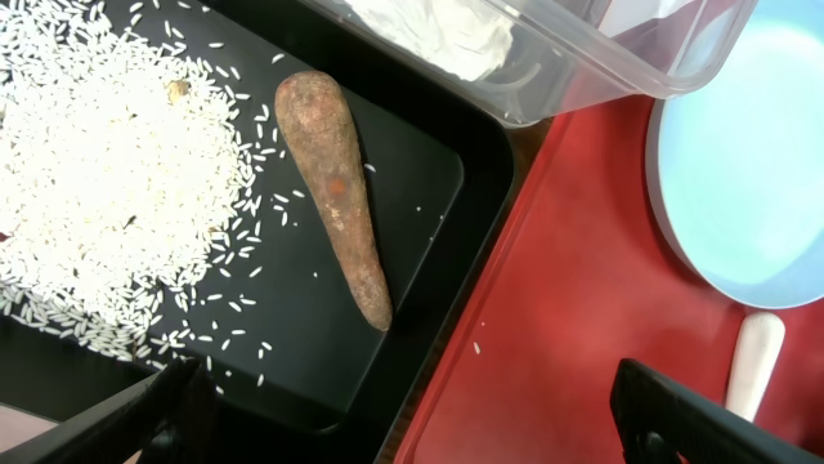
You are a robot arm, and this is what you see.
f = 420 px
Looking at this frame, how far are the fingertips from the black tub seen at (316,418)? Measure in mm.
142

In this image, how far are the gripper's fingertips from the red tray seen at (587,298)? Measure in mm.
182

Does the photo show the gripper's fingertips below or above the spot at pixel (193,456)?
above

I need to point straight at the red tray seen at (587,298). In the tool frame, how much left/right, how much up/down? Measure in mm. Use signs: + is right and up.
(104, -70)

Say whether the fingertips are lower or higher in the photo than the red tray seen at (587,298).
lower

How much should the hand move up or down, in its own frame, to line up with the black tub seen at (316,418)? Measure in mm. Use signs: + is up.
-107

